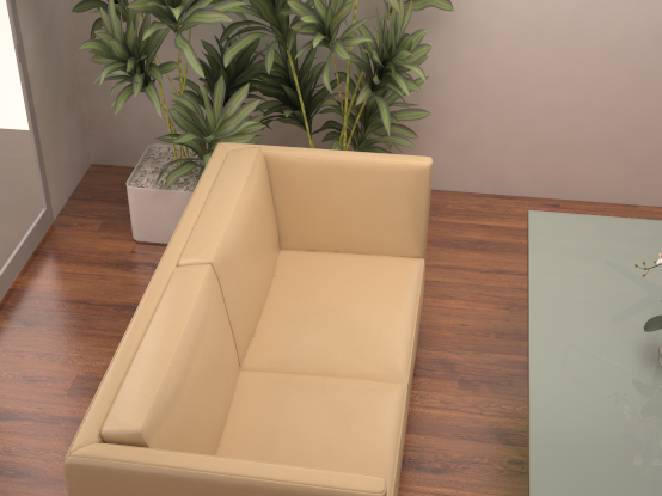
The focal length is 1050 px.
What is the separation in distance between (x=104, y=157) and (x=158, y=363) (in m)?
2.82

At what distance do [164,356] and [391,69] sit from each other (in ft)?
6.11

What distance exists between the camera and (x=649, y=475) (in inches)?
120

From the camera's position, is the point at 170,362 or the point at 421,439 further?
the point at 421,439

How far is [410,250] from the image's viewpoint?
424 centimetres

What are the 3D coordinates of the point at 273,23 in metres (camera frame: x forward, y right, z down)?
(4.48, -0.25, -0.95)

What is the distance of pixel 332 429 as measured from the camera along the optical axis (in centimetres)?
339

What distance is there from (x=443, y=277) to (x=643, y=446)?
5.79ft

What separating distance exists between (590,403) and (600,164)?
218cm

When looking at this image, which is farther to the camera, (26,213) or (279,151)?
(26,213)

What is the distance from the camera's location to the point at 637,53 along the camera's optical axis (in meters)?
4.89

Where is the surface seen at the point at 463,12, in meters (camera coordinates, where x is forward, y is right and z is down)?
(4.90, 0.60, -1.08)

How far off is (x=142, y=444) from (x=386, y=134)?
96.1 inches

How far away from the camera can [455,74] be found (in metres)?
5.08

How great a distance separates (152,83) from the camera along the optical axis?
177 inches

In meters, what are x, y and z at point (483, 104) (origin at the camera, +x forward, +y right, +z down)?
(5.14, 0.73, -0.69)

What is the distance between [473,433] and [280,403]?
0.87 m

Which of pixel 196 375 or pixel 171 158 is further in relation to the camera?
pixel 171 158

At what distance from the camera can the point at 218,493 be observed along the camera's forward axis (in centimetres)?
275

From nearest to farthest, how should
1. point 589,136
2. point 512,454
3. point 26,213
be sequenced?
point 512,454 → point 26,213 → point 589,136

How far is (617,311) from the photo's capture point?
3695 millimetres

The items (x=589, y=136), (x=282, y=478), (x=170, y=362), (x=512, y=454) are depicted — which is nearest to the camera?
(x=282, y=478)

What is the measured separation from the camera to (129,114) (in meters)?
5.46
